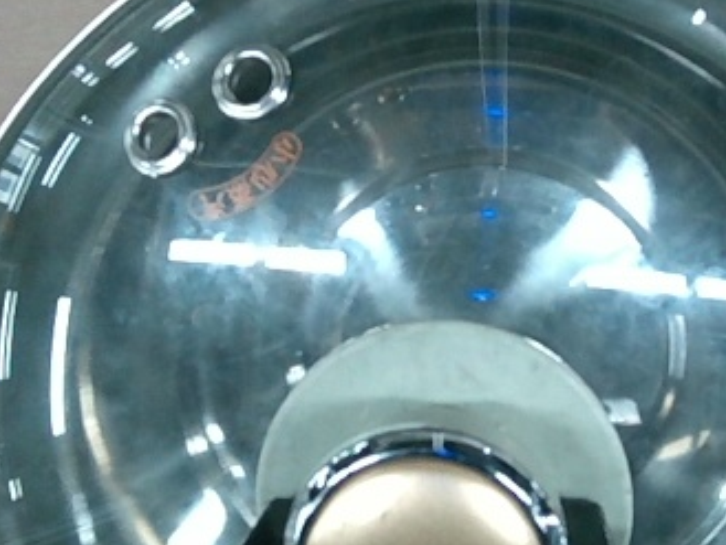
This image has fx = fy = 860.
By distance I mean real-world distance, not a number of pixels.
Prompt: how far away is point [718, 47] from point [535, 301]
No need to be exact. Use a full sentence.
Response: Measured in 3D, the distance from point [535, 301] to point [718, 47] is 7 cm.

Prompt: how far away is point [517, 528] from point [217, 325]
No need to be exact. Use a full sentence.
Response: Measured in 3D, the distance from point [217, 325] to point [517, 528] is 10 cm.

Prompt: how far away is point [561, 294] from point [142, 510]
No need to be exact. Use a full sentence.
Response: Measured in 3D, the distance from point [142, 510] to point [561, 294] is 11 cm.

Prompt: In this picture, how far from the camera is point [142, 510]? No need to be exact. Use a full sentence.
Response: The estimated depth of point [142, 510] from the camera is 21 cm.

